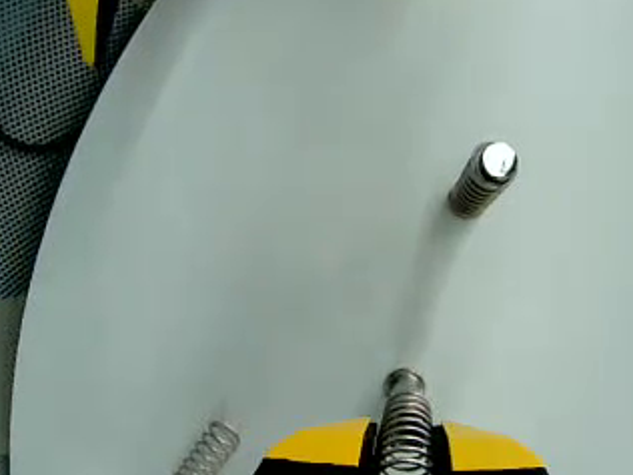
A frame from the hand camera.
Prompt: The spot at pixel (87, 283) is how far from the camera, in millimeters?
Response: Approximately 203 mm

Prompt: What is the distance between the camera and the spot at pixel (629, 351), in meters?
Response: Approximately 0.154 m

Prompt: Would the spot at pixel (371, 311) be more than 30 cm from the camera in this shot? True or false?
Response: False

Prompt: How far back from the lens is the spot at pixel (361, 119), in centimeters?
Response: Approximately 18.8 cm

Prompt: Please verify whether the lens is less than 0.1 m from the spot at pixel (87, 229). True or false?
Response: False

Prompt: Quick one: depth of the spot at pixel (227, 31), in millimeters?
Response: Approximately 207 mm

